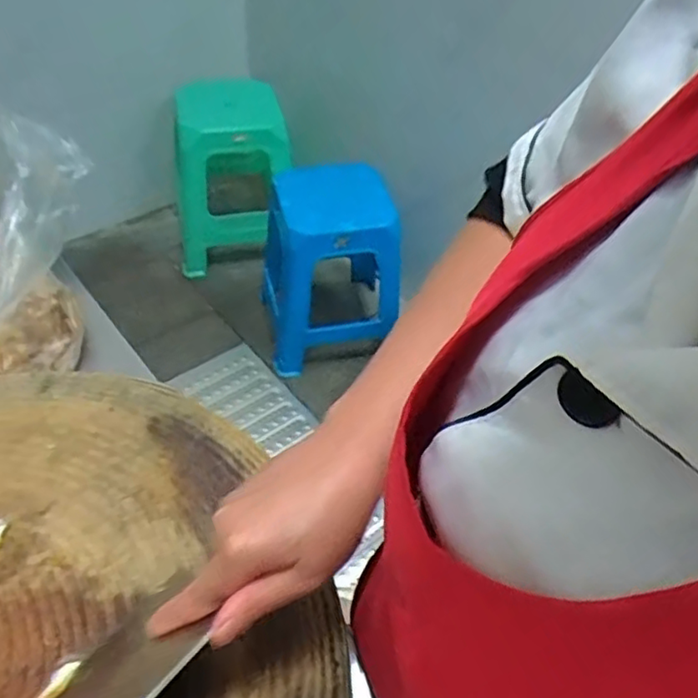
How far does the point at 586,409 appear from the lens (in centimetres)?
19.2

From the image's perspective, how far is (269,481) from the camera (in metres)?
0.358

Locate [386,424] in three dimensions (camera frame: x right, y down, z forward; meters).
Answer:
(0.021, 0.042, 0.351)

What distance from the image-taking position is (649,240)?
20.0 centimetres

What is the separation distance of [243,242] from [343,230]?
2.131ft

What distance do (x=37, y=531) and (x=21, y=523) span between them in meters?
0.014

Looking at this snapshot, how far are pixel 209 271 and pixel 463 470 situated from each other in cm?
190.5

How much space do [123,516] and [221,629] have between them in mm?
165

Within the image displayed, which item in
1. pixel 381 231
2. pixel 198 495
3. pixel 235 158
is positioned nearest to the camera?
pixel 198 495

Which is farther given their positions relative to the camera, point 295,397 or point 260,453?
point 295,397

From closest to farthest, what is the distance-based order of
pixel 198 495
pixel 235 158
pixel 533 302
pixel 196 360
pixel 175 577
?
pixel 533 302 < pixel 175 577 < pixel 198 495 < pixel 196 360 < pixel 235 158

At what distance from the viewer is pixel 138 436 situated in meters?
0.501

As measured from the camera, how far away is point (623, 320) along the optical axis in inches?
7.72

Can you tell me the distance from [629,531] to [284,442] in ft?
4.828

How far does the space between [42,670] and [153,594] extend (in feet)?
0.245

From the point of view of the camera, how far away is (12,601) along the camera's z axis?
415 mm

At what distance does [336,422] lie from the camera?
36.7cm

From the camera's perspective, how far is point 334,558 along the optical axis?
33.3 centimetres

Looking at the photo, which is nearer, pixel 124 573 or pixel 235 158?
pixel 124 573

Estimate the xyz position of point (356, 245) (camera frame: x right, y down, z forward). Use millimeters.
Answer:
(19, -255, 1546)

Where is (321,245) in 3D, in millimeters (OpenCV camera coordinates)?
(-64, -243, 1489)

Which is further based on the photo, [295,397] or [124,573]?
[295,397]

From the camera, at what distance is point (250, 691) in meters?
0.383
